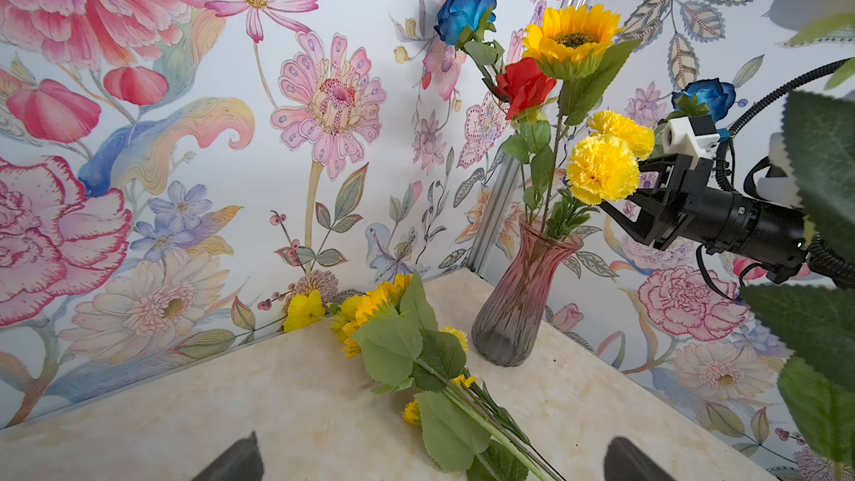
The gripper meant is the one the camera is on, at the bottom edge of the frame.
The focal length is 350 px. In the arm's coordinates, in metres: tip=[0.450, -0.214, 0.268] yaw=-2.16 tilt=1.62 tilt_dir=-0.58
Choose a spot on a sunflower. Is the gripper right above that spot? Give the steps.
Sunflower: pixel (565, 44)
Going straight down, the gripper lands: below the picture
Offset right in the picture: about 0.081 m
Offset up in the picture: about 0.307 m
Picture right, in the arm's axes = (cos(yaw), sin(yaw)) = (cos(-2.16), sin(-2.16)) = (-0.556, -0.831)
Picture up, in the arm's axes = (-sin(yaw), cos(yaw)) = (0.831, -0.556)
Move = offset right * picture right + offset up * picture up = 0.081 * (-0.556, -0.831) + 0.307 * (0.831, -0.556) = (0.210, -0.238) m
Goal = tip + move = (0.450, -0.214) + (0.210, -0.238) = (0.660, -0.452) m
Length of the move = sqrt(0.210^2 + (-0.238)^2) = 0.317 m
Lined up (within 0.02 m)? 0.317 >= 0.02, so no
